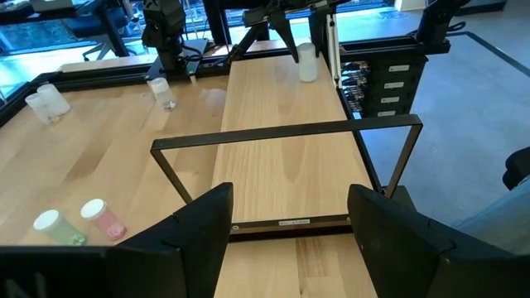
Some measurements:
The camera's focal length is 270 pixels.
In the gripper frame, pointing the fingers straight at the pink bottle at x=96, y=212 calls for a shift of 21.4 centimeters left and 12.0 centimeters down.
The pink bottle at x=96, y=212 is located 30.1 centimeters from the end effector's fingertips.
